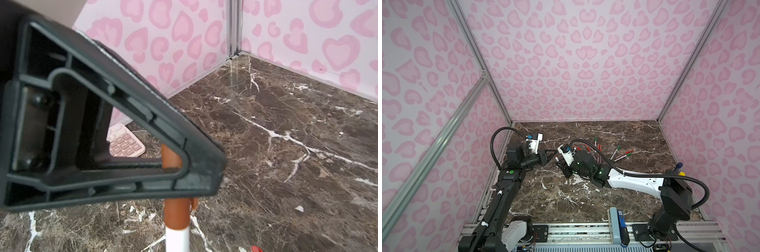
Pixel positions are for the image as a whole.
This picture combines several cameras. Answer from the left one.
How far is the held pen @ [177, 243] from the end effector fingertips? 13mm
